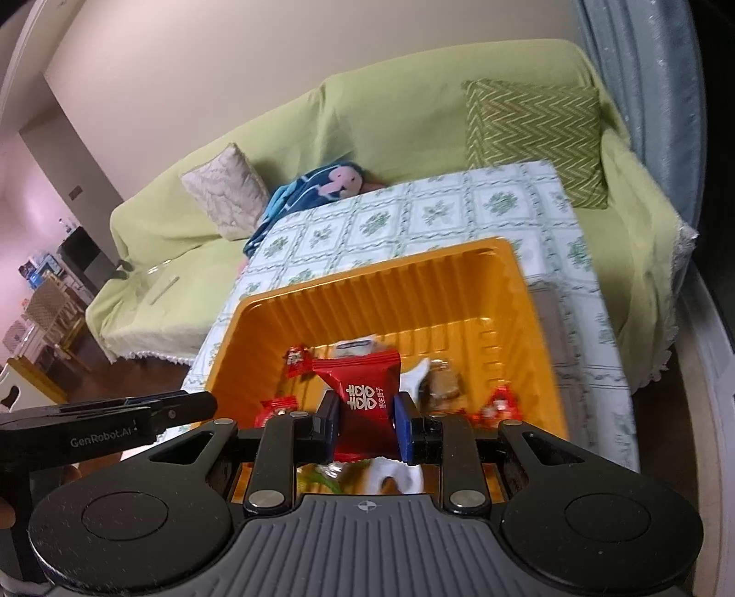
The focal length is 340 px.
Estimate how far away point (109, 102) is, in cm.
134.1
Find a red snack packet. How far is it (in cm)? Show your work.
Position in the image: (366, 382)
Edge pixels: (355, 356), (368, 458)
Size in the image = sqrt((368 - 355)^2 + (458 - 356)^2) = 103 px
True size: about 4.3 cm
Distance = focal length * true size / size in the image = 340 * 4.3 / 103 = 14.2 cm
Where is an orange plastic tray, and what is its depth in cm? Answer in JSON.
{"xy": [460, 305], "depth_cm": 29.8}
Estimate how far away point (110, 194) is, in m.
2.232
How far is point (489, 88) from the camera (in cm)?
75.1
